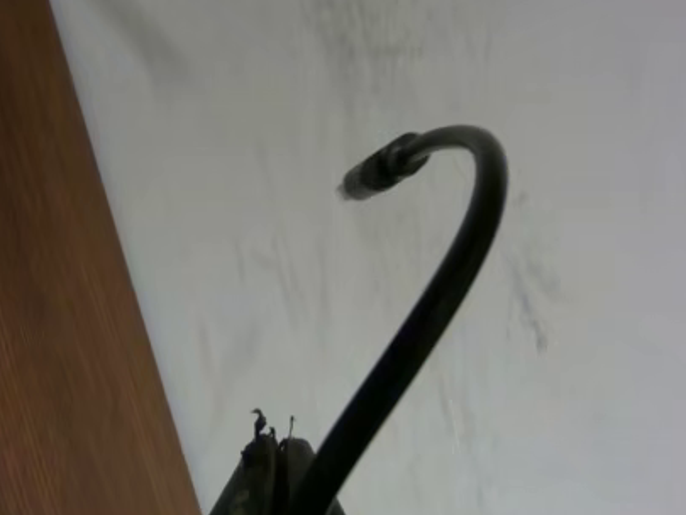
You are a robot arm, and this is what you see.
Quick one: depth of pixel <525, 60>?
207 mm
Depth to pixel <512, 478>, please.
237 mm
Depth estimate for pixel <595, 4>, please.
200 mm
